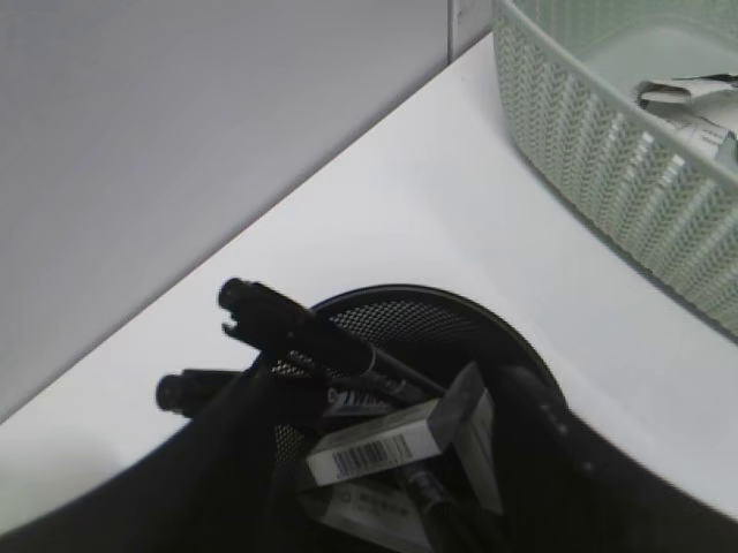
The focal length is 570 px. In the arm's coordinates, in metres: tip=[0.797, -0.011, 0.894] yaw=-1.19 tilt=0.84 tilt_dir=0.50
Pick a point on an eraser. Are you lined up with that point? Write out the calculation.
Eraser: pixel (398, 438)
Going straight down, the gripper lands at: (391, 439)
Error right in the image ≈ 0.002 m
Error up in the image ≈ 0.000 m
Image right, in the arm's axes = (cos(yaw), sin(yaw)) = (cos(-1.19), sin(-1.19)) = (0.372, -0.928)
Image up, in the arm's axes = (-sin(yaw), cos(yaw)) = (0.928, 0.372)
Move = error right · image right + error up · image up = 0.002 · (0.372, -0.928) + 0.000 · (0.928, 0.372) = (0.001, -0.002) m
Goal = tip + move = (0.797, -0.011) + (0.001, -0.002) = (0.798, -0.013) m
Length of the move = √(0.001² + (-0.002)²) = 0.002 m
Lined up (within 0.02 m)? 0.002 < 0.02, so yes
